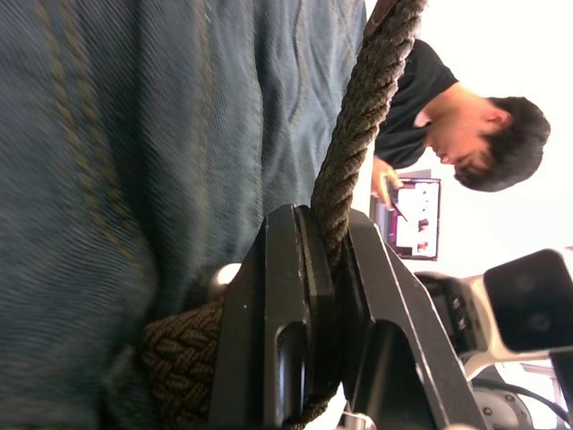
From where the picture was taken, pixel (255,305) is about six centimetres away.
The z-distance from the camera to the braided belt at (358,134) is seven centimetres.
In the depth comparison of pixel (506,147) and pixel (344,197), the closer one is pixel (344,197).
